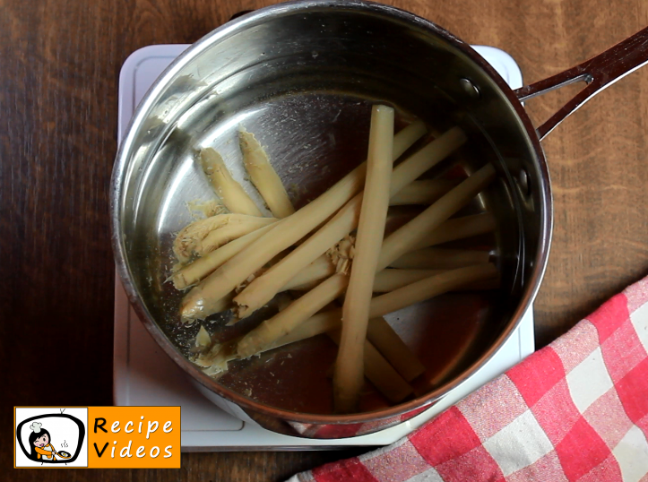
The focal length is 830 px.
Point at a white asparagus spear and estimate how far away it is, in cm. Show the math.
Position in the image: (366, 262)
Edges: (341, 412), (384, 106)
Size in pixels = sqrt((384 - 341)^2 + (412 - 106)^2) = 309 px
Real size ≈ 15.0 cm
Depth = focal length * real size / size in pixels = 830 * 15.0 / 309 = 40.3 cm
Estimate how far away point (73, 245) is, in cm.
43.4
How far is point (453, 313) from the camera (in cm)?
43.0
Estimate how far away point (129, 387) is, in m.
0.401
